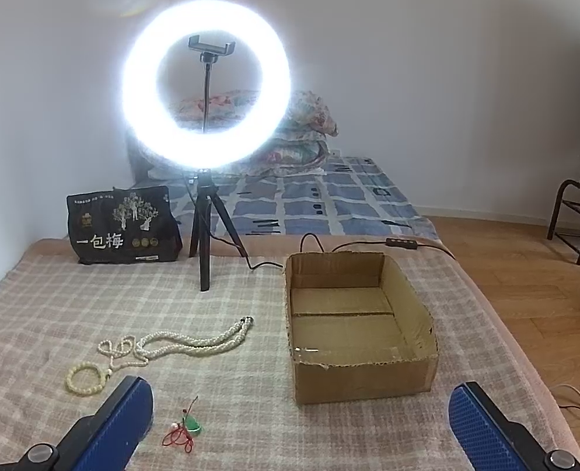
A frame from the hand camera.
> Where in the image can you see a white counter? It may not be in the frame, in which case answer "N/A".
N/A
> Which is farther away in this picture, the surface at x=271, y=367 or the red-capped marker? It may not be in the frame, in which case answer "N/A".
N/A
